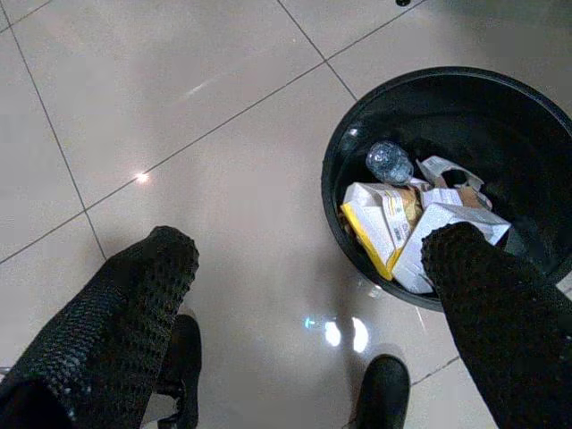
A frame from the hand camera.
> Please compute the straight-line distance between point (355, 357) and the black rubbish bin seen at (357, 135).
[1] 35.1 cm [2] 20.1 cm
1
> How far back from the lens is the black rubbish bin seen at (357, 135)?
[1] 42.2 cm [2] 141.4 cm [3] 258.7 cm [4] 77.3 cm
1
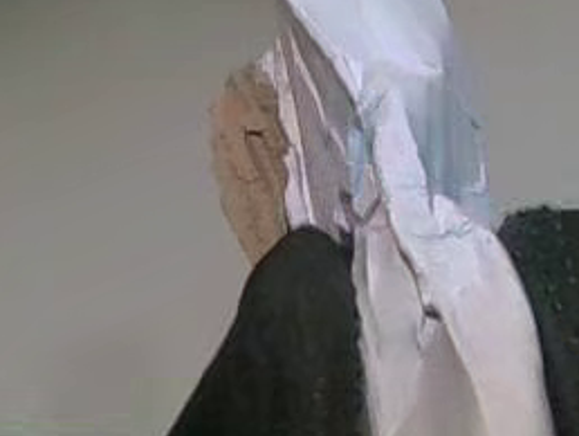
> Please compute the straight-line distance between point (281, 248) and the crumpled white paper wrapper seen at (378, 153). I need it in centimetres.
1.4 cm
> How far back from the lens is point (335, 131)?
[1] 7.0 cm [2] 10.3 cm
2
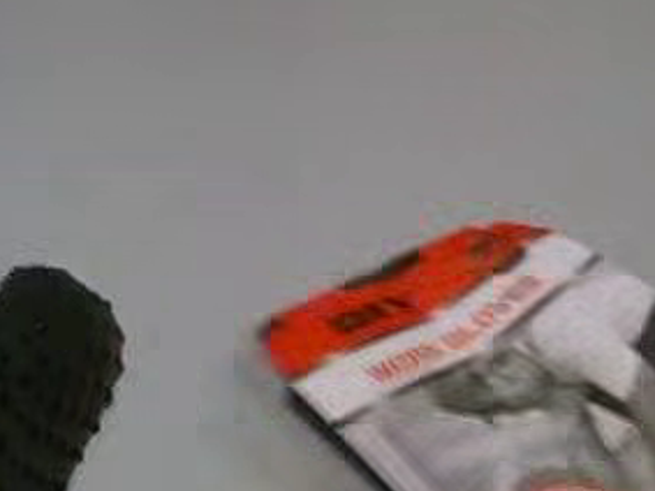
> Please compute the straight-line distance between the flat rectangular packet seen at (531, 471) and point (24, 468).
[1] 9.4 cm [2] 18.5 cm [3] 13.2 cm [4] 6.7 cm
1
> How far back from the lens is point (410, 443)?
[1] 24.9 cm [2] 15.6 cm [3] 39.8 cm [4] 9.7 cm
2
